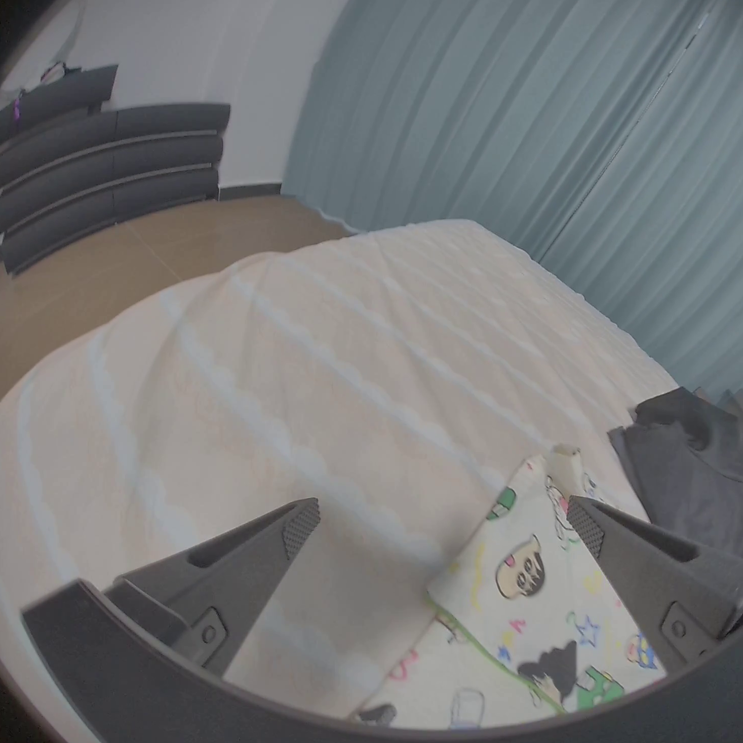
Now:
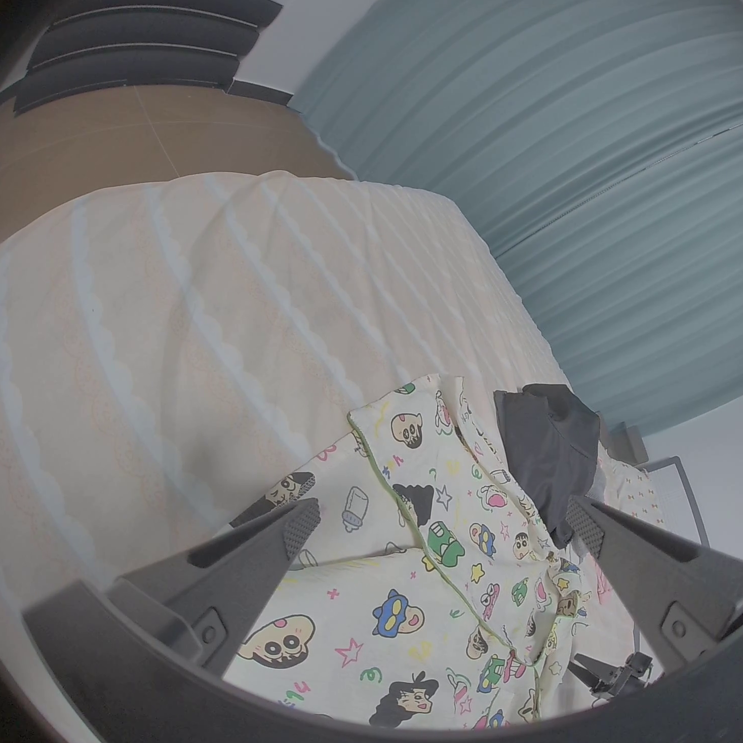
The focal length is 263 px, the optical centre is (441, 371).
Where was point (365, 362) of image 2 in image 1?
[431, 490]
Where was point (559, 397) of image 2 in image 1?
[691, 413]
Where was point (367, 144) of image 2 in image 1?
[368, 200]
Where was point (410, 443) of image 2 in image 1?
[529, 588]
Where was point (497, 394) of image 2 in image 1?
[613, 435]
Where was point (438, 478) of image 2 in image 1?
[578, 614]
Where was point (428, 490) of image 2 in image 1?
[570, 648]
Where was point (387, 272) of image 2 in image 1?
[427, 329]
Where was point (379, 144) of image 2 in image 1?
[379, 195]
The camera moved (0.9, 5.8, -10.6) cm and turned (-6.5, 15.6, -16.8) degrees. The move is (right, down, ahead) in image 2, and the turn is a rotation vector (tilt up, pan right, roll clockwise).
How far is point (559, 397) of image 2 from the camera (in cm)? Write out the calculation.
Match in image 1: (691, 413)
Lens distortion: too large to triangulate
Depth by eye ~ 48.8 cm
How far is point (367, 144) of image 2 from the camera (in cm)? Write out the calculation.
Match in image 1: (368, 200)
Lens distortion: too large to triangulate
Depth by eye ~ 116.7 cm
